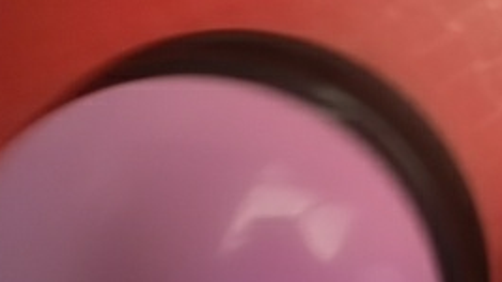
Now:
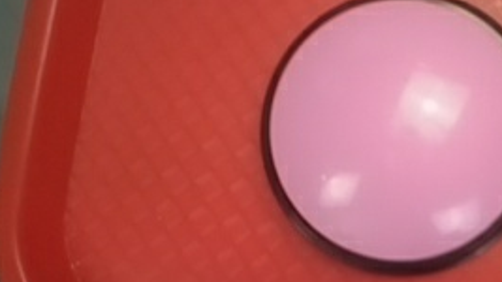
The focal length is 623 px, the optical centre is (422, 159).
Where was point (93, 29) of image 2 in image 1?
out of view
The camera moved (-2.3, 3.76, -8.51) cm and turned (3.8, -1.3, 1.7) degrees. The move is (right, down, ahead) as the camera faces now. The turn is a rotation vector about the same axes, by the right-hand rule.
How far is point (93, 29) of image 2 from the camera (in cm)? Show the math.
Match in image 1: out of view, so can't triangulate
Depth by eye ≈ 19.7 cm
